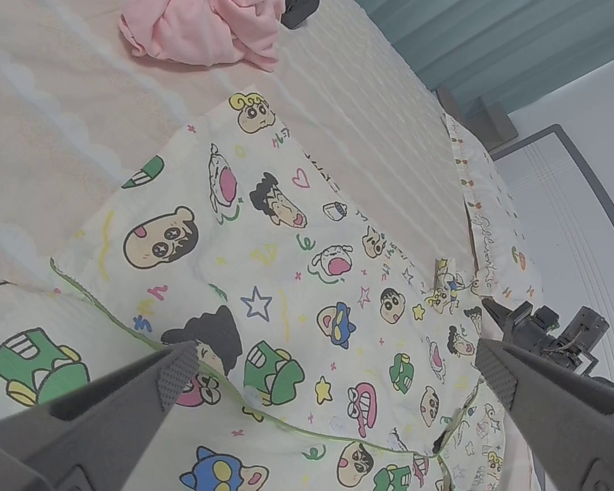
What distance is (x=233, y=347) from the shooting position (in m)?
0.190

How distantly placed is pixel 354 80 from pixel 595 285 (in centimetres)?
94.5

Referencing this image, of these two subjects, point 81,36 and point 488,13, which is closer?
point 81,36

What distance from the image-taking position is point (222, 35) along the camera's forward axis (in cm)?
23.1

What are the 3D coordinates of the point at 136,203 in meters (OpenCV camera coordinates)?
(-0.111, -0.025, 0.178)

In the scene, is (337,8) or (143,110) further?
(337,8)

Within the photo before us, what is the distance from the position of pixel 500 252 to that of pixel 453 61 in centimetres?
114.3

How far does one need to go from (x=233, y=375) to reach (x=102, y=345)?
80mm

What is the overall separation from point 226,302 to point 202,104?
17.1cm

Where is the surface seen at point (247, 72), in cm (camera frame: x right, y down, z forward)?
(-7.1, -19.2, 29.5)

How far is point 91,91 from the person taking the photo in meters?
0.171

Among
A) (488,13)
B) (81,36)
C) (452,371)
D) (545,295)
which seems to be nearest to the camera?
(81,36)

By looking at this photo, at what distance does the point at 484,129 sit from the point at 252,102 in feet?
4.907

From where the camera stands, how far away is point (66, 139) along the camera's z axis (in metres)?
0.155

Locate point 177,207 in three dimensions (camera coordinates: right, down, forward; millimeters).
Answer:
(-90, -24, 196)

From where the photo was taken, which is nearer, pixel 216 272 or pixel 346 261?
pixel 216 272

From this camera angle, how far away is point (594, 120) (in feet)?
2.898

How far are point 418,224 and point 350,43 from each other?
465 mm

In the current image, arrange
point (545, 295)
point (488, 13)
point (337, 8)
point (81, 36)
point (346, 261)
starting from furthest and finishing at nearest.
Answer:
point (488, 13) > point (545, 295) > point (337, 8) > point (346, 261) > point (81, 36)

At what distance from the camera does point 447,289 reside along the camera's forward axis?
440 millimetres

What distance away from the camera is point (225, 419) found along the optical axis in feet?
0.554

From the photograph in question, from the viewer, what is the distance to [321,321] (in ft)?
0.849

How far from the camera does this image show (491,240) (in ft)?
2.130
